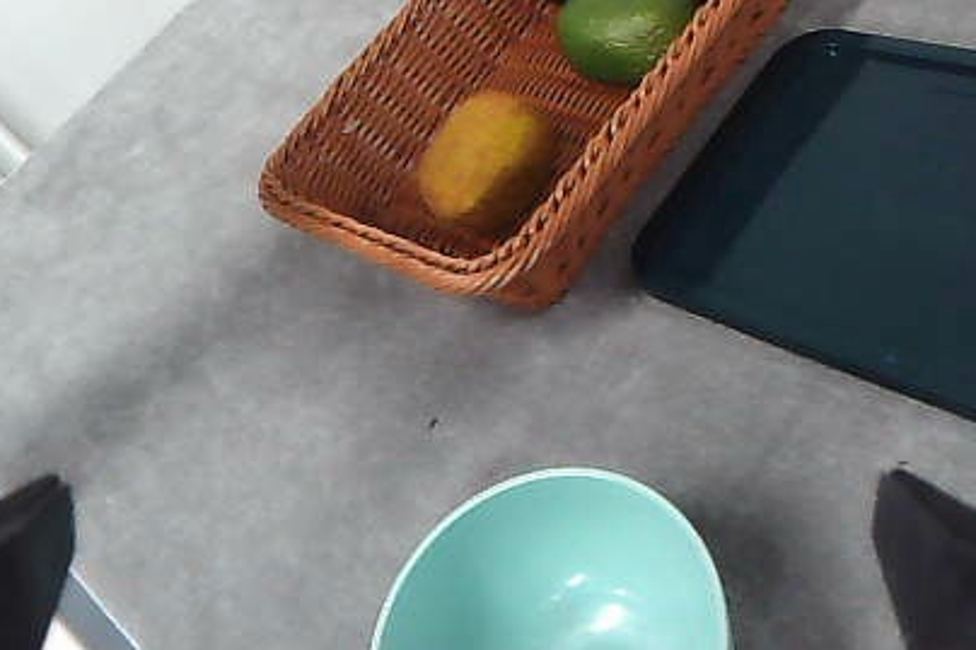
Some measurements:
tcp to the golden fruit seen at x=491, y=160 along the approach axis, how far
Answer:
0.371 m
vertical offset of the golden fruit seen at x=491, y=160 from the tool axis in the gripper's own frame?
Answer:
down by 0.071 m
